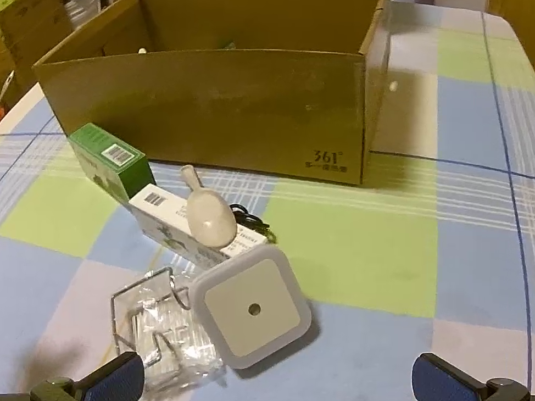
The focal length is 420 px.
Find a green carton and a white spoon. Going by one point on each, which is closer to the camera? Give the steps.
Green carton: pixel (110, 161), depth ≈ 34.0 cm
White spoon: pixel (211, 221), depth ≈ 28.9 cm
Comparison: 28.9 < 34.0
Closer: white spoon
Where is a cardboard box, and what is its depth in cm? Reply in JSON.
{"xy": [290, 102], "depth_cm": 30.6}
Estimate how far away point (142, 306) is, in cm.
27.5
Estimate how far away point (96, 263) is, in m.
0.347
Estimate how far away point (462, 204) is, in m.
0.335
